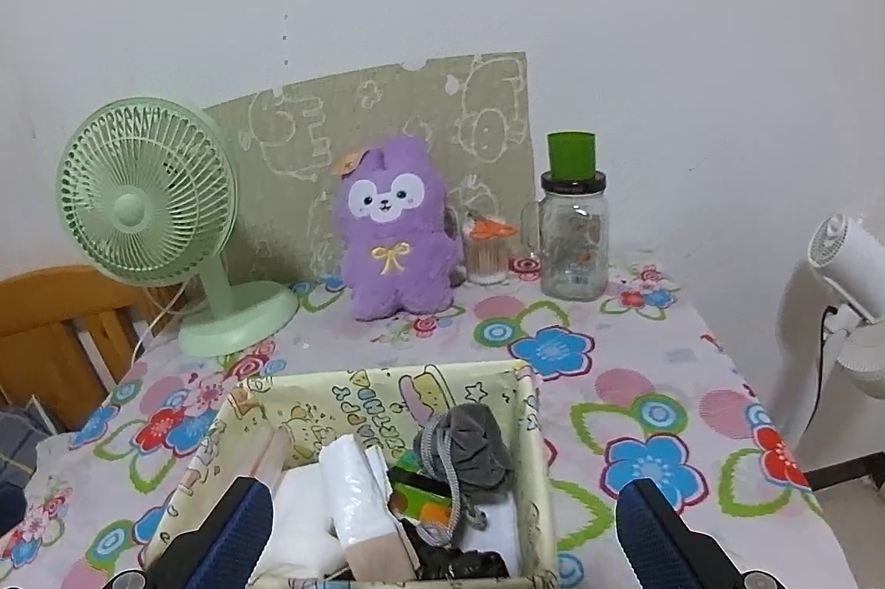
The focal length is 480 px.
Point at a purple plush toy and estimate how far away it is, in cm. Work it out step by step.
Position in the image: (401, 257)
Edges: (339, 232), (443, 222)
Size in pixels = √((443 - 339)² + (232 - 222)²) = 104 px
Real size ≈ 12.3 cm
Distance = focal length × real size / size in pixels = 480 × 12.3 / 104 = 56.8 cm
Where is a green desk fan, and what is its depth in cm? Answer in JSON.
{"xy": [145, 173], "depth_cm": 37.5}
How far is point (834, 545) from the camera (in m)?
0.226
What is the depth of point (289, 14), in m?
0.473
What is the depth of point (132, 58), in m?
0.483
